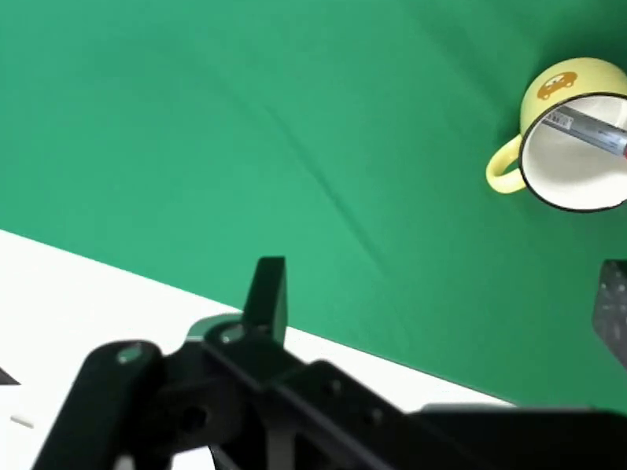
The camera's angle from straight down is 41 degrees.
